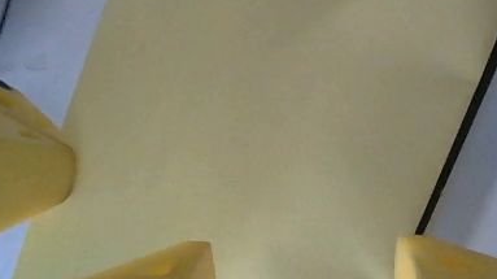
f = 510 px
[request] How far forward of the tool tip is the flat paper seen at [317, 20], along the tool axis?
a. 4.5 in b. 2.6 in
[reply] b
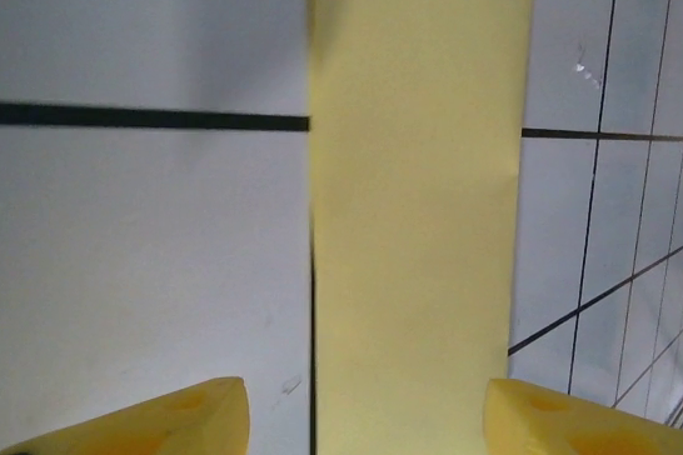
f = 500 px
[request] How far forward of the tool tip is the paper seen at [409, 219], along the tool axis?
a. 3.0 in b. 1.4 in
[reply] a
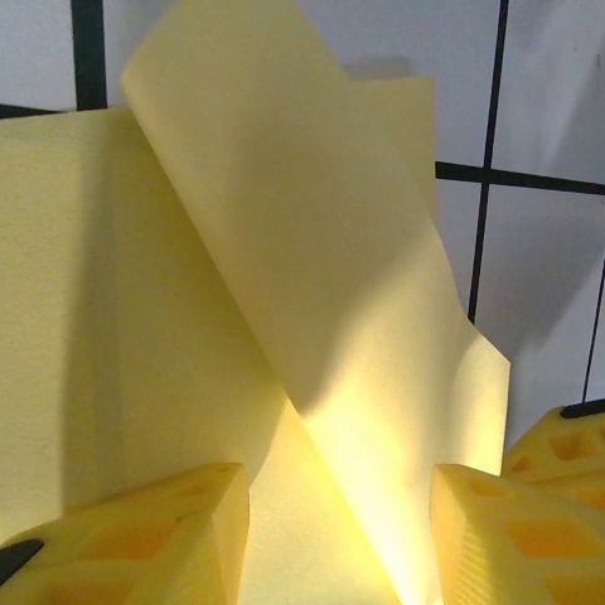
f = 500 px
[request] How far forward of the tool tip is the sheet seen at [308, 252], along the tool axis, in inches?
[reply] 0.4 in
